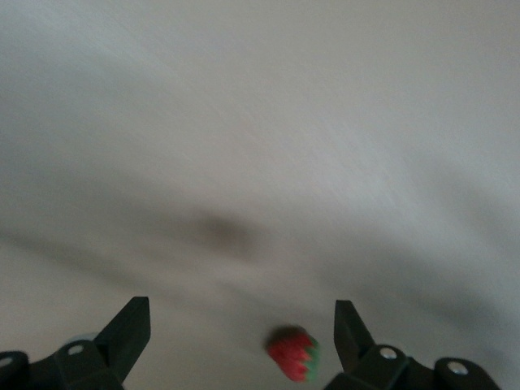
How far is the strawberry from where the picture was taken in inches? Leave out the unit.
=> 8.7
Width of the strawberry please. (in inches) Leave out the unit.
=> 1.7
